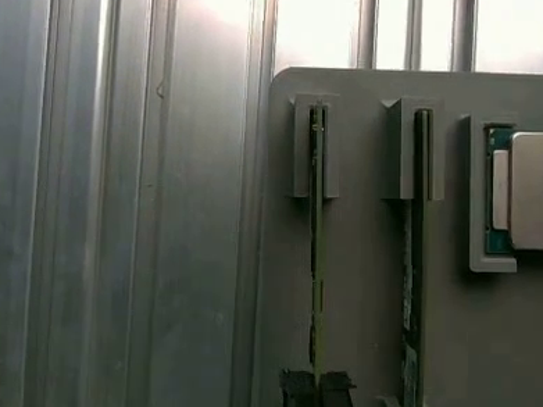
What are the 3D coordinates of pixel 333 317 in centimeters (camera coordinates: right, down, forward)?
(2.4, 4.3, 20.7)

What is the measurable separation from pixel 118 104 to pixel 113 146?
0.65 inches

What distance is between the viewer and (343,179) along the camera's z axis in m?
0.207

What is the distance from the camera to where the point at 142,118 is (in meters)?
0.214

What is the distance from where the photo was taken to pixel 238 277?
0.213 metres

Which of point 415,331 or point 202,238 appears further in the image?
point 202,238

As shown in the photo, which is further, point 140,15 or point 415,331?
point 140,15

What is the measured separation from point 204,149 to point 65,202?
0.057 meters

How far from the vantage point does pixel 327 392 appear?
0.136m

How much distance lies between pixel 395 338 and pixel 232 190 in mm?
83

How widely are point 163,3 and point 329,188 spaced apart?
102 millimetres

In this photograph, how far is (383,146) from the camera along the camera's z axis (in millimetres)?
207

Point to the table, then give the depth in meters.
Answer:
(53, 190), 0.214 meters

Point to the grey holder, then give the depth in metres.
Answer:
[542, 357], 0.207 metres

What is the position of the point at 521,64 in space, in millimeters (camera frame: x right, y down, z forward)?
(100, -56, 213)

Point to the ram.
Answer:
[317,247]

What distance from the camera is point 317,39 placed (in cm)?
21.3

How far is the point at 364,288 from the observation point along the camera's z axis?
207 mm

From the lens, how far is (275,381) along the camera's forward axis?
210 mm
